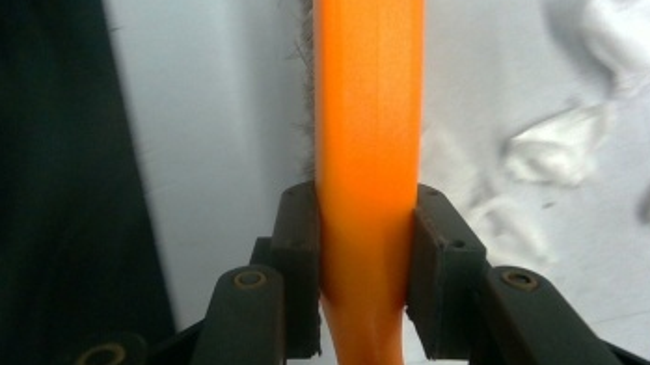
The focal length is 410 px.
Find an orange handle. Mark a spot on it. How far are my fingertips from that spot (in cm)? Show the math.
Where the fingertips would meet: pixel (355, 216), depth ≈ 11.2 cm
Orange handle: pixel (369, 0), depth ≈ 8.1 cm
Forward = object depth - fingertip depth = 8.1 - 11.2 = -3.1 cm
Right of the fingertips ≈ 0.0 cm
Down from the fingertips ≈ -4.5 cm
Straight-line distance = √(forward² + right² + down²) = √((-3.1)² + 0.0² + (-4.5)²) = 5.5 cm
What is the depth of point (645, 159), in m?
0.161
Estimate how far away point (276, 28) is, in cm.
15.8
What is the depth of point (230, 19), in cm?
15.8
